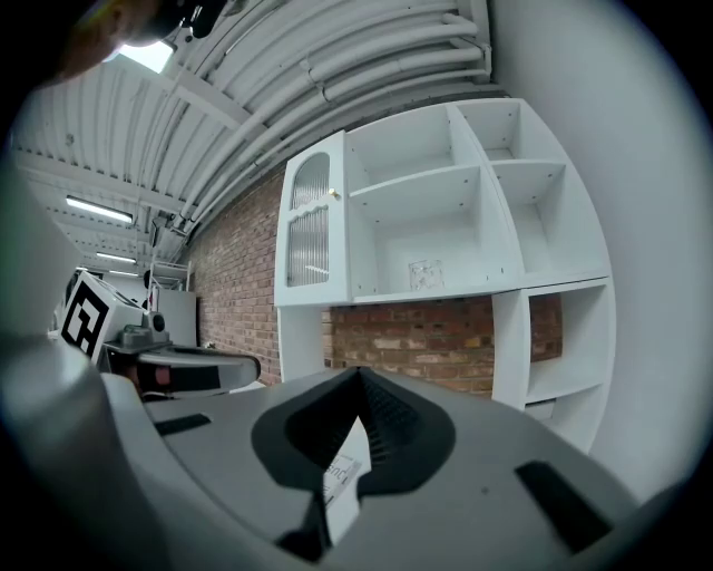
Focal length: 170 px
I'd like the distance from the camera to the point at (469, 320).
0.57 metres
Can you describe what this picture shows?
A wide-angle view past a grey gripper shows a white cabinet with open shelves against a brick wall, under a white ceiling with pipes.
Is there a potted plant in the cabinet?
No, there isn't.
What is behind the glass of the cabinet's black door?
The cabinet door is white, not black, and its ribbed glass makes it hard to see what is behind it.
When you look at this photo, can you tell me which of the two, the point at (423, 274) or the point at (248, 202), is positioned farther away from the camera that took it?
the point at (248, 202)
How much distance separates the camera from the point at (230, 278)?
1.41 metres
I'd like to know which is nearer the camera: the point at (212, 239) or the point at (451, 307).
the point at (451, 307)
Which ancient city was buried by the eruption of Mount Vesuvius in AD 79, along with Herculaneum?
Pompeii
